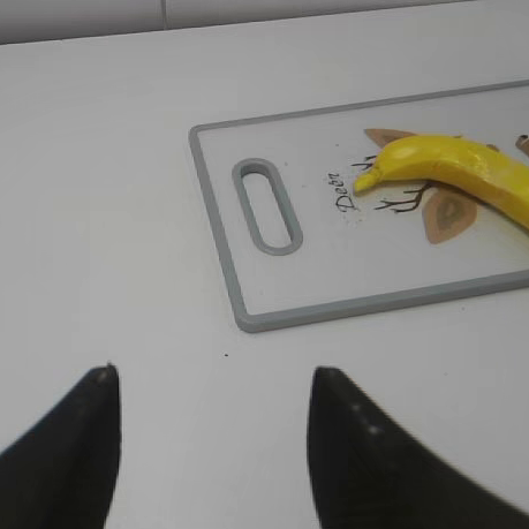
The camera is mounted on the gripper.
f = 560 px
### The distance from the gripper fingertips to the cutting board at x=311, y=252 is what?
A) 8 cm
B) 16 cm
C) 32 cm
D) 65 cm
C) 32 cm

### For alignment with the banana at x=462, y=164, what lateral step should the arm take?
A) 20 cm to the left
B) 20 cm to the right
B) 20 cm to the right

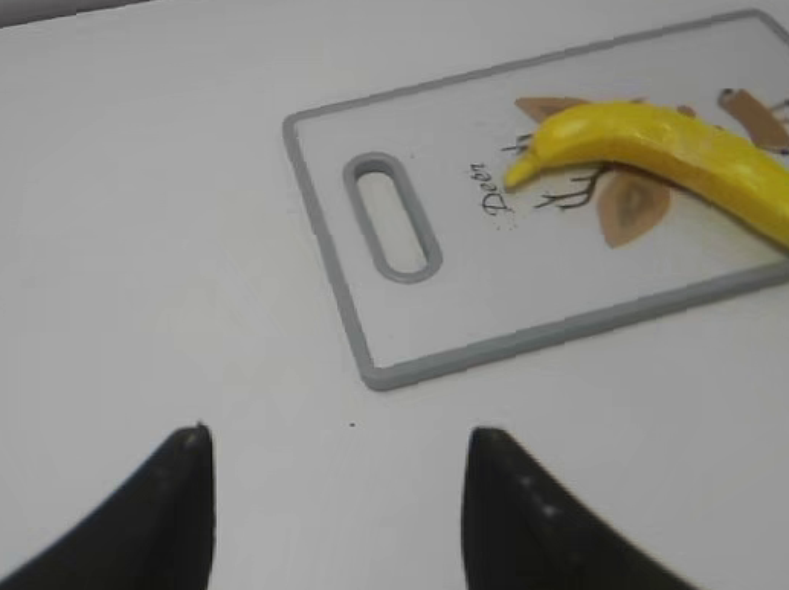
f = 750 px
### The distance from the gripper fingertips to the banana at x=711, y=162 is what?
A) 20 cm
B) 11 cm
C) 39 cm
C) 39 cm

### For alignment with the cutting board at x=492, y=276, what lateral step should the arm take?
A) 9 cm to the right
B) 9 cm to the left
A) 9 cm to the right

